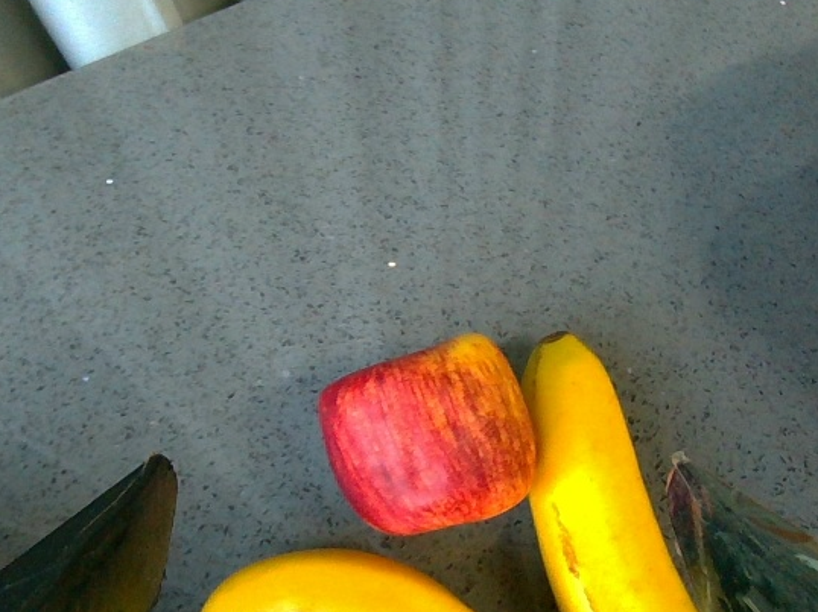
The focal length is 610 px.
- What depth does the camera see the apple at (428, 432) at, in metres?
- About 0.181 m.
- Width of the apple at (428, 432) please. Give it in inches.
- 2.6 in wide.
